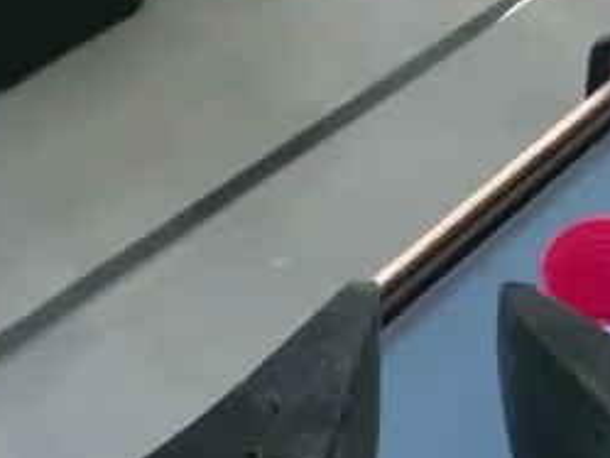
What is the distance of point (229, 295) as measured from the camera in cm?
176.1

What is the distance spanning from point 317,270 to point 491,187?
1.118 meters

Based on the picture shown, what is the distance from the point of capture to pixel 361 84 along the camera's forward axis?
2.231 metres

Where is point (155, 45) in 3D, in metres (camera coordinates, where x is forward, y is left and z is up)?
(2.575, 0.478, 0.595)

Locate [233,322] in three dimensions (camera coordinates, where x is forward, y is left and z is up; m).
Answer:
(1.700, 0.145, -0.193)

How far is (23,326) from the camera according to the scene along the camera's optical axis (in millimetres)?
1829

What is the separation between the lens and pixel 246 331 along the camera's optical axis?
66.00 inches

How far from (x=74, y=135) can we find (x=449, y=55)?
109.8 centimetres

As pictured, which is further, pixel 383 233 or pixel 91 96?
pixel 91 96

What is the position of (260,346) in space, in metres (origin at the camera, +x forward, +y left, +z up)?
(1.640, 0.085, -0.236)

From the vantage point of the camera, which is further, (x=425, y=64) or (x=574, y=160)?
(x=425, y=64)

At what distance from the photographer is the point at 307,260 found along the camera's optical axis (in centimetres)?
178.2

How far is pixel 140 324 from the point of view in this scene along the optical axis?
176.1 centimetres

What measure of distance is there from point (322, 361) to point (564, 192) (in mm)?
609

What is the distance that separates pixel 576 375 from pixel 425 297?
53.7cm

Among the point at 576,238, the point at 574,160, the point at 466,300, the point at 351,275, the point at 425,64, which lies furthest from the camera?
the point at 425,64

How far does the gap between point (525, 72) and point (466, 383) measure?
1734mm

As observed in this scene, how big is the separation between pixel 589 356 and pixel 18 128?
2.475m

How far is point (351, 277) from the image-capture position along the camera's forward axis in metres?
1.717

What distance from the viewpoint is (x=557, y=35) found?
2.220 m

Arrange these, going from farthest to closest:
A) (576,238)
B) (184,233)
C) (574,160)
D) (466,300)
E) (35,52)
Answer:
(35,52) > (184,233) > (574,160) > (466,300) > (576,238)

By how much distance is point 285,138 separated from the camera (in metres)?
2.117
